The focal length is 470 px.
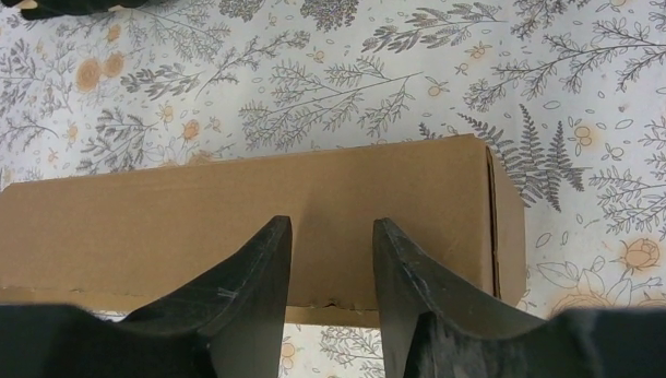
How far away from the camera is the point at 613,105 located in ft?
0.997

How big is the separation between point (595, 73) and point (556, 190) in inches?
3.26

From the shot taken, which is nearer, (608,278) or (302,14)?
(608,278)

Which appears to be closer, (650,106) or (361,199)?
(361,199)

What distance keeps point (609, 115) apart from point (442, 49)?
12.5 cm

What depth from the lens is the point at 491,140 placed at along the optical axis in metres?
0.333

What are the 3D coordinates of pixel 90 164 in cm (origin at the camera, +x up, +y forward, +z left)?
(2.7, 50.2, 26.0)

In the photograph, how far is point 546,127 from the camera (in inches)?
12.56

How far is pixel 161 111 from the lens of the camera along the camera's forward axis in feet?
1.542

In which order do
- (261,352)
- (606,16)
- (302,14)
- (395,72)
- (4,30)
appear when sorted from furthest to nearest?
(4,30) → (302,14) → (395,72) → (606,16) → (261,352)

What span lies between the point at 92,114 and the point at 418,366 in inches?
20.90

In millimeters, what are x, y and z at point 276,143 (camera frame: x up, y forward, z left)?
(40, 408, 49)

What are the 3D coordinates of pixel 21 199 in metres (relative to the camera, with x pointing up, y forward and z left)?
(-0.005, 0.249, 0.166)

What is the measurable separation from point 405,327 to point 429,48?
309 mm

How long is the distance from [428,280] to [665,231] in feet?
0.860

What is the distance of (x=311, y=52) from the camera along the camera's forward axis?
40.5 centimetres

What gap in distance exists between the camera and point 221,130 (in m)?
0.435

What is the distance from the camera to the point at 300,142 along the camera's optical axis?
1.304 ft

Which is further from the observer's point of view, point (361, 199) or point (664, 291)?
point (664, 291)

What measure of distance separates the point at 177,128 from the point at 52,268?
267 millimetres

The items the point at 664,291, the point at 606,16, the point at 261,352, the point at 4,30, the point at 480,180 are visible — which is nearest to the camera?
the point at 261,352

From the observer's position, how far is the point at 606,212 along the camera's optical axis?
0.978 feet

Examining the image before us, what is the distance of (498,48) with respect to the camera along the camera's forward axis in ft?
1.114
